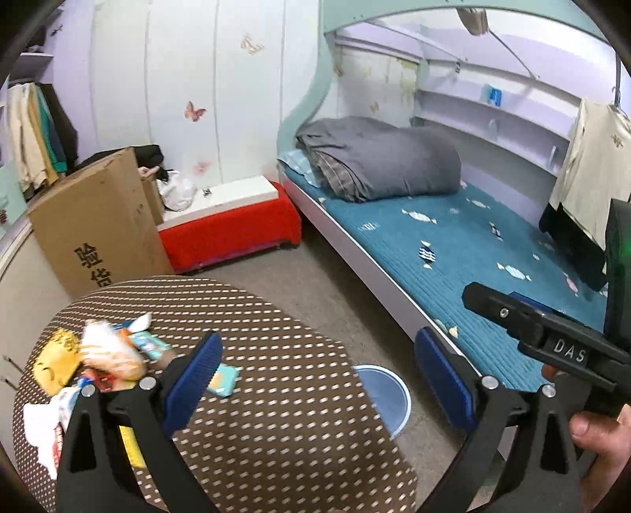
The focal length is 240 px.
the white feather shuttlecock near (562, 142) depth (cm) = no white feather shuttlecock visible
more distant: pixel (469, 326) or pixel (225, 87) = pixel (225, 87)
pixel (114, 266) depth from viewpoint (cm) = 68.0
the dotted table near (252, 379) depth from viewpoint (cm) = 21.1
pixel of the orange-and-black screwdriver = not in view
